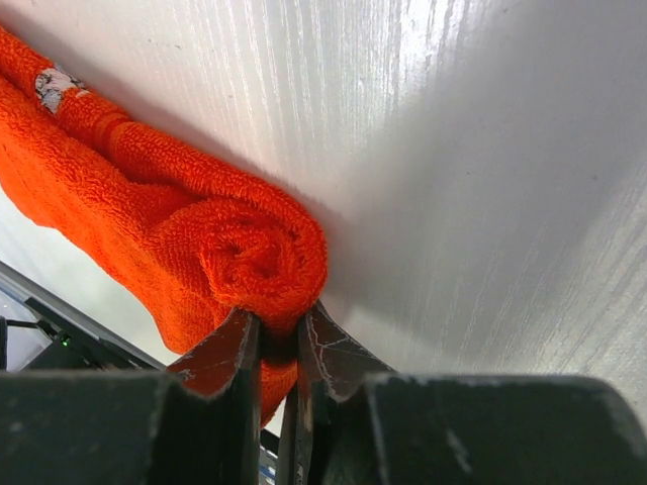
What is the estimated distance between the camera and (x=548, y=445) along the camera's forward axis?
0.032 m

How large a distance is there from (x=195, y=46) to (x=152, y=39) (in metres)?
0.017

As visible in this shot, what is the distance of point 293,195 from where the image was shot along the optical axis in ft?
0.426

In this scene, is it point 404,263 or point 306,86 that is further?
point 404,263

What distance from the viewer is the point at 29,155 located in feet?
0.466

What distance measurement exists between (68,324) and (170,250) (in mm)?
392

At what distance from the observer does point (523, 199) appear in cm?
9.4

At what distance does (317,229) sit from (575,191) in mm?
65

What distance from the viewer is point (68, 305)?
1.409 feet

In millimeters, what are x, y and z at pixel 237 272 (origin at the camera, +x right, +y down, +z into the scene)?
(-25, 9, 124)

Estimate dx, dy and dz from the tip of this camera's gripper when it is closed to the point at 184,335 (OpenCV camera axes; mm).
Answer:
(-47, 24, 40)

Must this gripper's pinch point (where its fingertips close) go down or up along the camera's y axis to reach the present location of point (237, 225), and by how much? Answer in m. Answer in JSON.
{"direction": "up", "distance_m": 0.022}

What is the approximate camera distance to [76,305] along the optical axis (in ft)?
1.266

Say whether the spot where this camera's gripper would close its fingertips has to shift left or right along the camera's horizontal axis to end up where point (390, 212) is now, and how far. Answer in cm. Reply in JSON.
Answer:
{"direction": "right", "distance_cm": 3.2}

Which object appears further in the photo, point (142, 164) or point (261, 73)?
point (142, 164)

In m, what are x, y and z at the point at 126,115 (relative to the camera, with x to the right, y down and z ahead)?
(-0.067, -0.043, 0.143)

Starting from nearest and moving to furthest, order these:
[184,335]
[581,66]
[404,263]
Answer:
[581,66], [404,263], [184,335]

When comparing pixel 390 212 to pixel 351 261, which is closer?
pixel 390 212

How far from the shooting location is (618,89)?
7.3cm

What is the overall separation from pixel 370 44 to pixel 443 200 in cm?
3.8

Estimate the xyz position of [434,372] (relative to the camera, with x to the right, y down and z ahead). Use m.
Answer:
(0.037, 0.044, 0.152)

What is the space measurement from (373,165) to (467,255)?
32 mm

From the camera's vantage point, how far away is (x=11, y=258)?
16.10 inches

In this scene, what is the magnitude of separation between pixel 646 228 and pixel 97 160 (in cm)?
14.7

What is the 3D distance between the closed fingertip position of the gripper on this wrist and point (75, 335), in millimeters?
397

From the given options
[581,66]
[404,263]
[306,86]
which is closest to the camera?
[581,66]

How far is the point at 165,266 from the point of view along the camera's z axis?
0.139 metres
